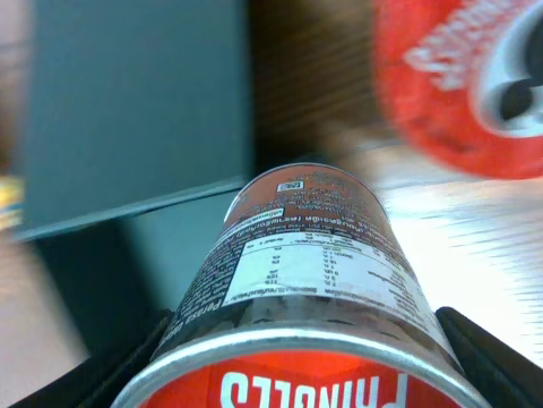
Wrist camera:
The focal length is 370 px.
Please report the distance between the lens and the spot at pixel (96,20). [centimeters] 22.1
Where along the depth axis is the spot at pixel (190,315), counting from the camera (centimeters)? 7.1
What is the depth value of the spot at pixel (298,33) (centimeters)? 20.4
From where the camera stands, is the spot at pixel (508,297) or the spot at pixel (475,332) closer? spot at pixel (475,332)
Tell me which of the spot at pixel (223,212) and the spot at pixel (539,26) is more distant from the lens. spot at pixel (223,212)
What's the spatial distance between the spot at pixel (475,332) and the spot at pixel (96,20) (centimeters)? 24.7
